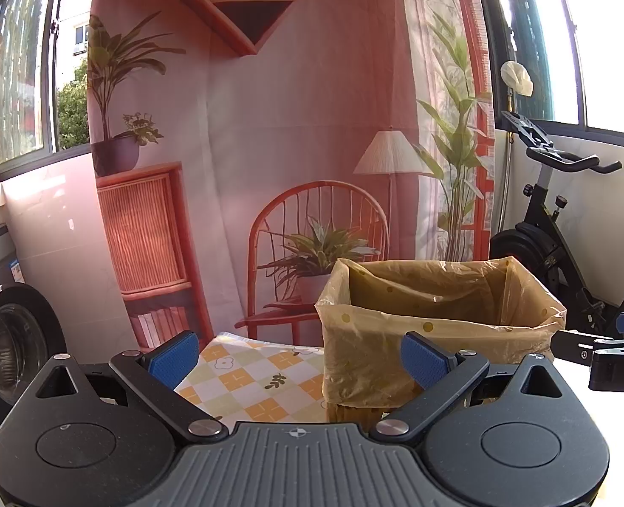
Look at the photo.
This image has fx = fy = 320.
Which object, the bag-lined box at (440, 325) or the checked tablecloth at (258, 380), has more distance to the camera? Answer in a sentence. Answer: For the bag-lined box at (440, 325) versus the checked tablecloth at (258, 380), the deeper object is the checked tablecloth.
Which object, the spot at (222, 133) or the spot at (349, 139), has more distance to the camera? Answer in a sentence. Answer: For the spot at (222, 133) versus the spot at (349, 139), the deeper object is the spot at (349, 139).
Which object, the spot at (227, 5) or the spot at (34, 155), has more distance to the camera? Answer in a sentence. Answer: For the spot at (227, 5) versus the spot at (34, 155), the deeper object is the spot at (34, 155).
How far from the camera would you say the spot at (202, 133) is? Answer in a sentence. Answer: From the viewpoint of this photo, the spot at (202, 133) is 25.6in away.
